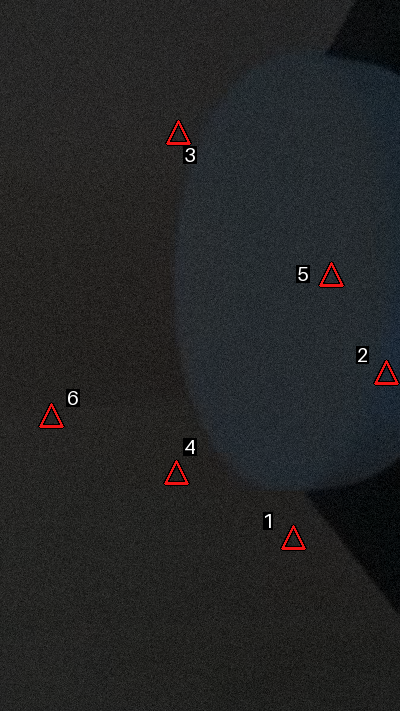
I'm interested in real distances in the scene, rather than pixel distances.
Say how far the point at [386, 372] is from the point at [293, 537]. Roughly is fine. Approx. 4 inches
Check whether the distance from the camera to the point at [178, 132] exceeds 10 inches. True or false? False
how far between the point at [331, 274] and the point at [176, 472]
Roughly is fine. Approx. 4 inches
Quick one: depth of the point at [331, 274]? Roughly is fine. Approx. 3 inches
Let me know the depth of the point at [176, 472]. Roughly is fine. Approx. 6 inches
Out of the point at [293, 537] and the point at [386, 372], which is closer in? The point at [386, 372]
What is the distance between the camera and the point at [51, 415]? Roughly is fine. Approx. 6 inches
